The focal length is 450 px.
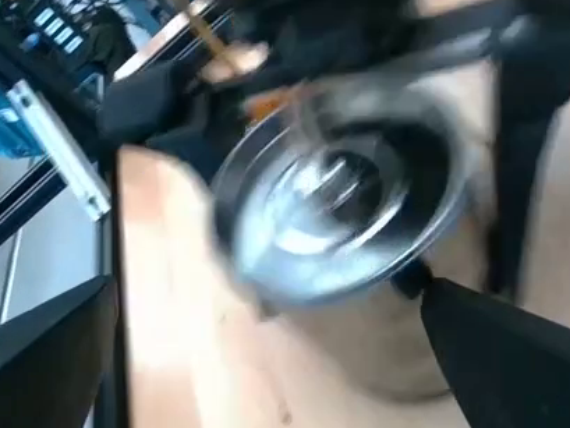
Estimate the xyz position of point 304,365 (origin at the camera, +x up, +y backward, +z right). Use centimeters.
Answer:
(-6.8, -20.4, 0.8)

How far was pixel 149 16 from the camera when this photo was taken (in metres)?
1.560

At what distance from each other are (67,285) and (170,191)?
6.337ft

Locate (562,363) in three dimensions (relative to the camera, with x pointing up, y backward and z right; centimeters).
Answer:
(-2.3, -7.3, 4.1)

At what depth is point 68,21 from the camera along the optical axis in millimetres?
1544

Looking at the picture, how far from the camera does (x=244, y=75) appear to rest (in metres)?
0.169

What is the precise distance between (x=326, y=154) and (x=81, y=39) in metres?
1.744

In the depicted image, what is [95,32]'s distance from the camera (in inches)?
62.90

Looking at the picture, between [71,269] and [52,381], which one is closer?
[52,381]

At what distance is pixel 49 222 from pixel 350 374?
2.722 meters

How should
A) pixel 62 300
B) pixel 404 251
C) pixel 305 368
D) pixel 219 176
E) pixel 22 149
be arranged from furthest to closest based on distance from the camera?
1. pixel 22 149
2. pixel 305 368
3. pixel 219 176
4. pixel 404 251
5. pixel 62 300

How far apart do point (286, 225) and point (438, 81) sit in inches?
6.53

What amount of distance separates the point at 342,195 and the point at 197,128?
0.188 ft

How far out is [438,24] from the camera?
148 mm

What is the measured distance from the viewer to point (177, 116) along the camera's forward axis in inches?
6.22

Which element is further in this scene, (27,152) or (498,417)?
(27,152)

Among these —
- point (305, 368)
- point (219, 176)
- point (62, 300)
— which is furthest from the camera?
point (305, 368)

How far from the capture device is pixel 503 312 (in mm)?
89

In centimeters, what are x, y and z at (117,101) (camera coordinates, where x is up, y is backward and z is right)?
(4.3, -16.5, -6.3)

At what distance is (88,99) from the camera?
0.452 m

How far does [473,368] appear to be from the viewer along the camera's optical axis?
93mm

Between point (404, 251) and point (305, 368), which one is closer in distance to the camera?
point (404, 251)

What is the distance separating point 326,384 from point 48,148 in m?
0.338
